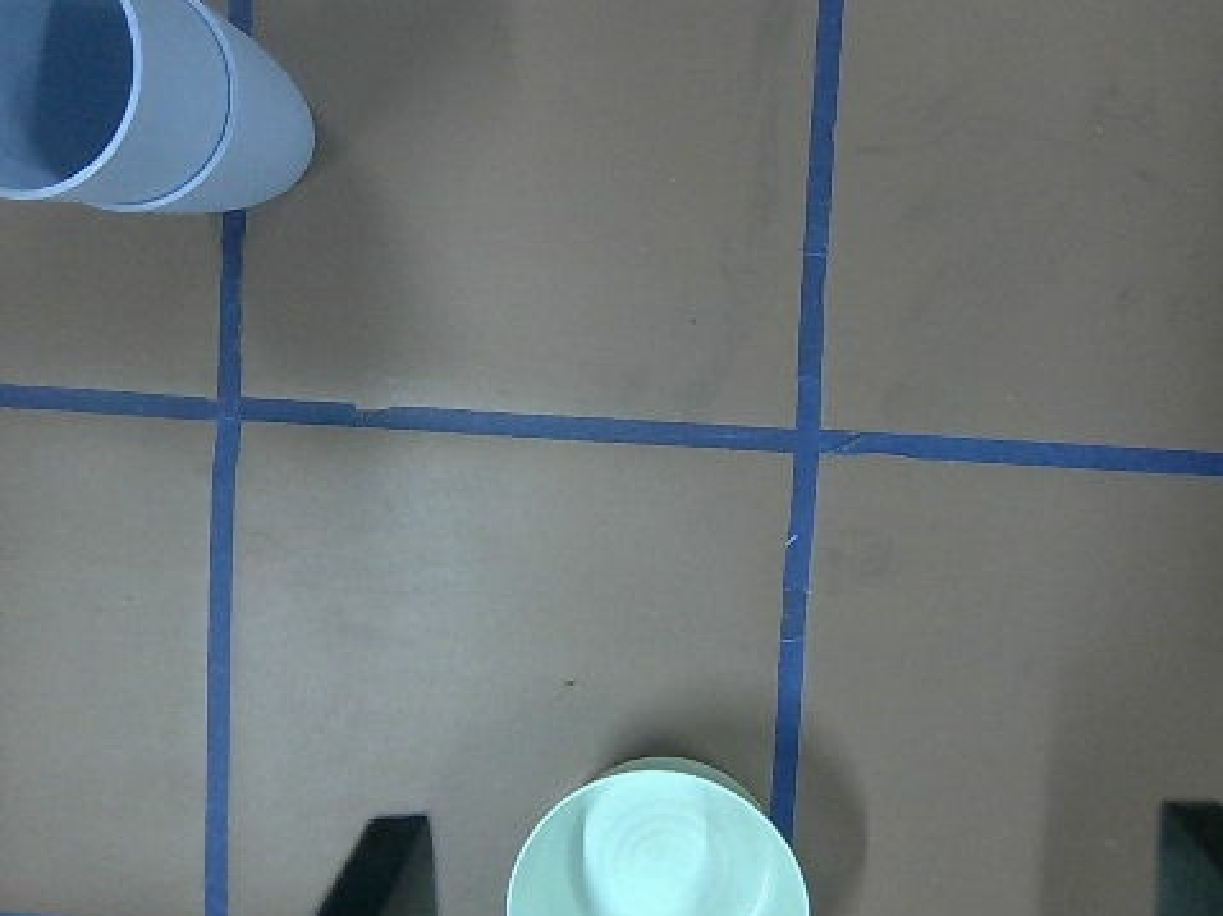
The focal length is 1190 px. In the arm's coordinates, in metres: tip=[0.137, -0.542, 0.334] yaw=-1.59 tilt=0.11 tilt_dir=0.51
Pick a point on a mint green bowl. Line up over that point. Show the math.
Mint green bowl: pixel (658, 899)
Going straight down, the gripper lands at: (778, 532)
Gap right in the picture ≈ -0.055 m
Gap up in the picture ≈ -0.158 m
Picture right, in the arm's axes = (cos(yaw), sin(yaw)) = (cos(-1.59), sin(-1.59)) = (-0.019, -1.000)
Picture up, in the arm's axes = (-sin(yaw), cos(yaw)) = (1.000, -0.019)
Move = gap right × picture right + gap up × picture up = -0.055 × (-0.019, -1.000) + (-0.158) × (1.000, -0.019) = (-0.157, 0.058) m
Goal = tip + move = (0.137, -0.542) + (-0.157, 0.058) = (-0.020, -0.484) m
Length of the move = √((-0.157)² + 0.058²) = 0.167 m
Lined up to begin with (within 0.02 m)? 0.167 ≥ 0.02, so no
